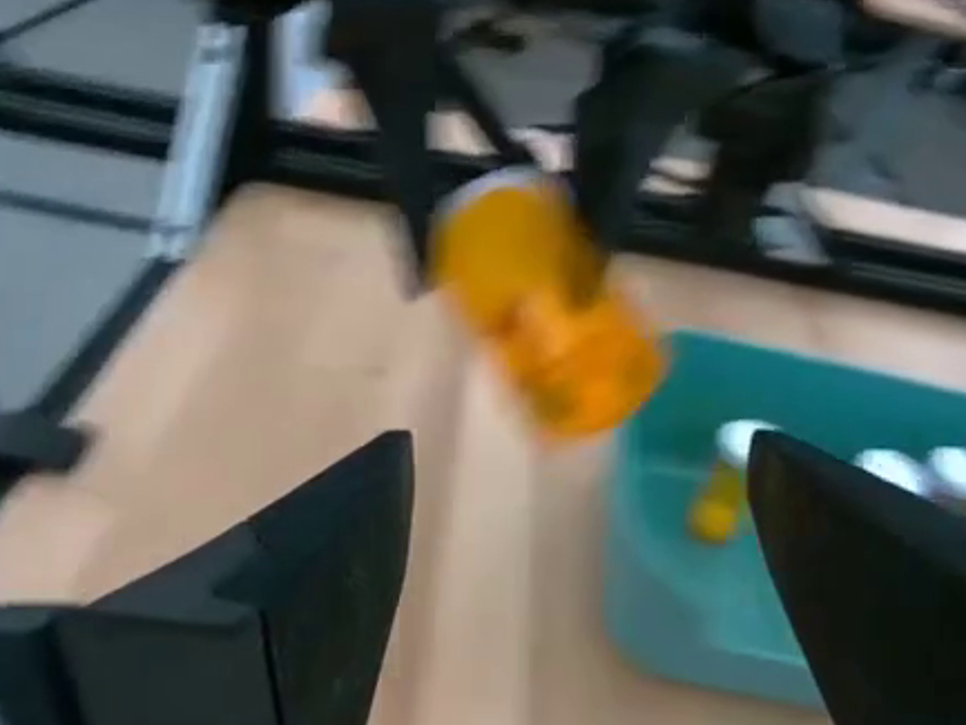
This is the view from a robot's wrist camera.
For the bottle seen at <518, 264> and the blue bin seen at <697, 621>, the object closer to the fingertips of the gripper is the bottle.
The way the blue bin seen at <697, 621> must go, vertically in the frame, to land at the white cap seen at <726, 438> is up.
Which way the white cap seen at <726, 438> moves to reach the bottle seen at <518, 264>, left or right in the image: left.
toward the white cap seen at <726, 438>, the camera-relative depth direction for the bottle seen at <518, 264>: farther
